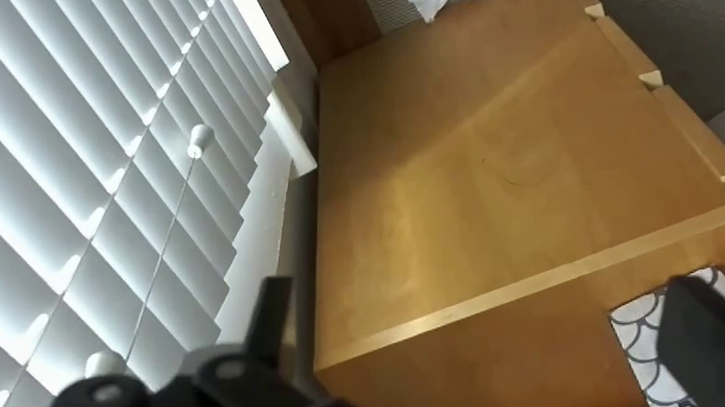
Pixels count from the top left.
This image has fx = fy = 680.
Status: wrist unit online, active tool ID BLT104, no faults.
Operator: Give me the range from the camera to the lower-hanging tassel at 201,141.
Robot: 50.3 cm
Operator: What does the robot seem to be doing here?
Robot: It may be about to reach for a cord pull on the window blinds, though no contact is visible yet.
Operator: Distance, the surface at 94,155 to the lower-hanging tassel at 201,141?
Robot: 13.2 cm
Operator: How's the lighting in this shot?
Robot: Bright daylight on the left, dimmer elsewhere
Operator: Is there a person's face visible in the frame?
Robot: No, there's no face in view.
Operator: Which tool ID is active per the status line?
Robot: BLT104
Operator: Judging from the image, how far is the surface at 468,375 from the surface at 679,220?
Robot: 26.5 cm
